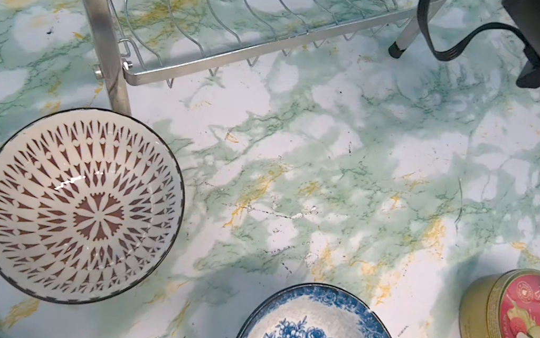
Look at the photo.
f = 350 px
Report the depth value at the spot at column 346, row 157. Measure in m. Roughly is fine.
0.35 m.
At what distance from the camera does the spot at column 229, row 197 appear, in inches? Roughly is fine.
12 in.
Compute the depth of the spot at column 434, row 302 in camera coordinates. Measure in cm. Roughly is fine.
32 cm.
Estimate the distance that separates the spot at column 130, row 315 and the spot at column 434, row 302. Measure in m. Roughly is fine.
0.26 m.
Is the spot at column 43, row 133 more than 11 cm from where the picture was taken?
Yes.
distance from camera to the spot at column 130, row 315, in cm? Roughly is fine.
25 cm.
